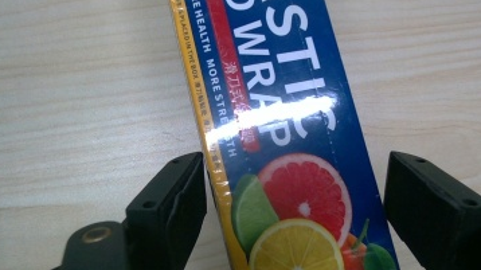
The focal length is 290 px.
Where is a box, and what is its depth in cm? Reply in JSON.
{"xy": [313, 262], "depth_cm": 8.8}
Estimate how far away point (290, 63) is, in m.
0.09
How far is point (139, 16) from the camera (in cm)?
14.1
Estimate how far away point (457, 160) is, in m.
0.16
